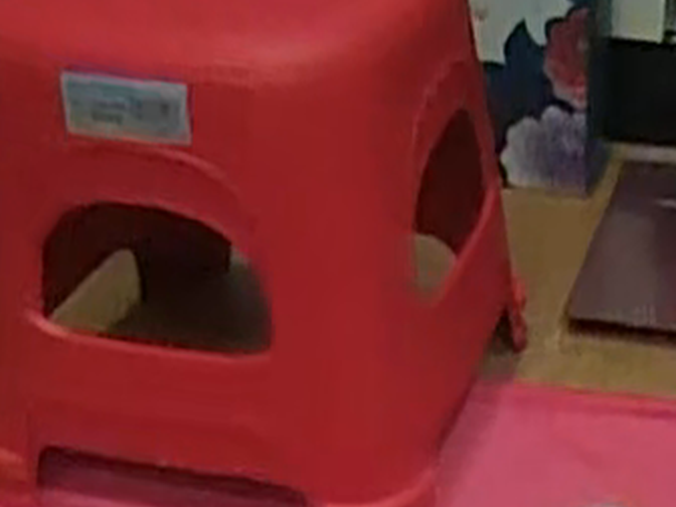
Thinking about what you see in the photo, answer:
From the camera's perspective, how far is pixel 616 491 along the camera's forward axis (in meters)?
1.00

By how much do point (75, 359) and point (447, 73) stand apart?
0.29 meters

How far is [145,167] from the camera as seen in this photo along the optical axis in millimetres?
873

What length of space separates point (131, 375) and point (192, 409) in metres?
0.04

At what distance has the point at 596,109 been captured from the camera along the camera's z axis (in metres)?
1.35

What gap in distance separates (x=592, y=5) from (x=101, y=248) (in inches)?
18.33

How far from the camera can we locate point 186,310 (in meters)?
1.27

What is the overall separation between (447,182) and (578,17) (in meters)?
0.29

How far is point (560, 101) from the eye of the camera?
1.34 metres

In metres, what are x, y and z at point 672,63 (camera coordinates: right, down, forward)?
(0.312, -0.178, 1.387)

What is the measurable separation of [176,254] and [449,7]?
0.37m

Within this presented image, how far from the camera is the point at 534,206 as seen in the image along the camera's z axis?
1.38 metres

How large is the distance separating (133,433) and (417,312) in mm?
213

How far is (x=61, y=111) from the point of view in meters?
0.85

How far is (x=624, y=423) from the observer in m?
1.07

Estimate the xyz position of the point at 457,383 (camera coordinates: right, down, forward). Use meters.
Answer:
(0.089, 0.097, 1.122)

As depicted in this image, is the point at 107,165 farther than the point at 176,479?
No

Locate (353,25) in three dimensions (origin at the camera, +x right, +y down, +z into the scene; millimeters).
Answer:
(9, -133, 885)

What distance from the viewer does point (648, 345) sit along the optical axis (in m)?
1.15
